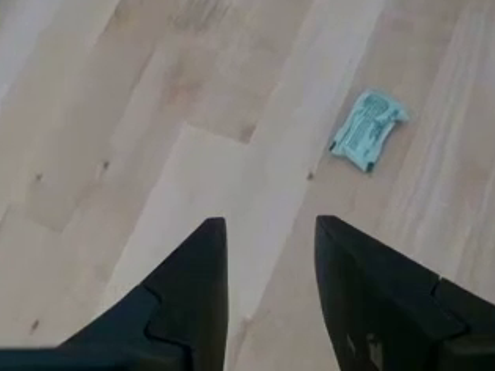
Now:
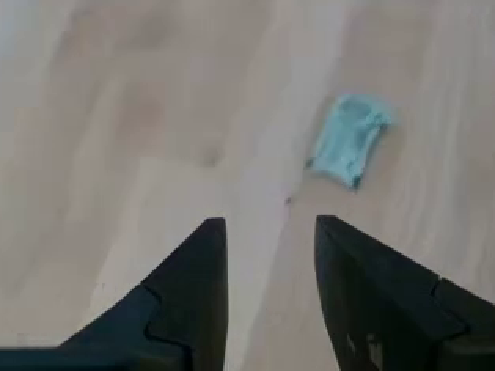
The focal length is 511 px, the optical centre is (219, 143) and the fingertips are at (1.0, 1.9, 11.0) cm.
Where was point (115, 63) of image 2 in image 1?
[162, 41]
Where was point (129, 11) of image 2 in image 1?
out of view
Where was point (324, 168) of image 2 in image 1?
[344, 153]
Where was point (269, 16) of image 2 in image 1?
[307, 15]
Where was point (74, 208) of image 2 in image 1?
[115, 167]
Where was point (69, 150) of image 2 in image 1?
[115, 115]
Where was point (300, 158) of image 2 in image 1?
[324, 141]
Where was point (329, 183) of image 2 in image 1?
[347, 165]
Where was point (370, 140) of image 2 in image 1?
[385, 133]
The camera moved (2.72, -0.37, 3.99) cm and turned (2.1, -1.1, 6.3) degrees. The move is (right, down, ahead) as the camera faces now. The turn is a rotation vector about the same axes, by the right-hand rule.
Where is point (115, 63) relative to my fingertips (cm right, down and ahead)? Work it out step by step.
In image 1: (162, 41)
Lens distortion: small
Corrected for the turn = (162, 41) rotated by (-2.1, 1.1, -6.3) degrees = (163, 67)
Parallax in x = 163 - 115 = 48 px
Pixels from centre = 163 - 219 = -56 px
Depth = (focal length · move right - pixels from centre · move ahead) / parallax = (511 · 2.72 - (-56) · 3.99) / 48 = (1389.92 - (-223.44)) / 48 = 1613.36 / 48 = 33.6 cm
Right of the camera = (x - centre x) · depth / focal length = (115 - 219) · 33.6 / 511 = -6.8 cm
Down from the camera = (y - centre y) · depth / focal length = (63 - 143) · 33.6 / 511 = -5.3 cm
From the fingertips = (right, down, depth) - fingertips = (-6.8, -5.3, 33.6) - (1.0, 1.9, 11.0) = (-7.8, -7.2, 22.6) cm
Between the fingers? no
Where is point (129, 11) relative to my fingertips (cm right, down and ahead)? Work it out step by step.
In image 1: out of view, so can't triangulate
Depth ≈ 34.6 cm
Right of the camera = (x - centre x) · depth / focal length = (129 - 219) · 34.6 / 511 = -6.1 cm
Down from the camera = (y - centre y) · depth / focal length = (11 - 143) · 34.6 / 511 = -8.9 cm
From the fingertips = (right, down, depth) - fingertips = (-6.1, -8.9, 34.6) - (1.0, 1.9, 11.0) = (-7.1, -10.8, 23.6) cm
Between the fingers? no
